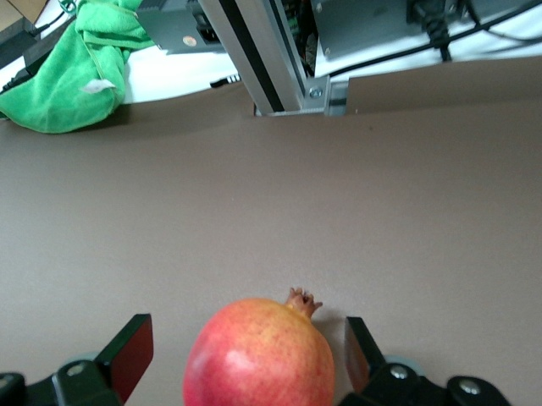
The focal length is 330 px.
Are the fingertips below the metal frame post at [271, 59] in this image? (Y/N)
Y

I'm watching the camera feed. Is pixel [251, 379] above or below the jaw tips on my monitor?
below

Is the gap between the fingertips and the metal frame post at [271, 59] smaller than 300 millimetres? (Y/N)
Y

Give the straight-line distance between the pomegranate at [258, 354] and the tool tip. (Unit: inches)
0.8 inches

